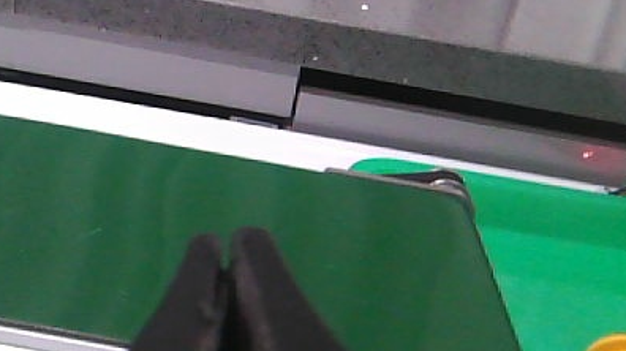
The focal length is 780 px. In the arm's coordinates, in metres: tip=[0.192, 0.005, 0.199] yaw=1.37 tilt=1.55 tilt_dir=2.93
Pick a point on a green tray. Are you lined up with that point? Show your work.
Green tray: at (592, 264)
Where the gripper would land if it went straight down: below the image
Gap right in the image ≈ 0.244 m
Gap up in the image ≈ 0.321 m
Image right, in the arm's axes = (cos(yaw), sin(yaw)) = (cos(1.37), sin(1.37)) = (0.199, 0.980)
Image up, in the arm's axes = (-sin(yaw), cos(yaw)) = (-0.980, 0.199)
Move = gap right × image right + gap up × image up = 0.244 × (0.199, 0.980) + 0.321 × (-0.980, 0.199) = (-0.266, 0.303) m
New position = tip + move = (0.192, 0.005) + (-0.266, 0.303) = (-0.074, 0.308) m
Distance to move = √((-0.266)² + 0.303²) = 0.403 m
Lined up (within 0.02 m)? 0.403 ≥ 0.02, so no
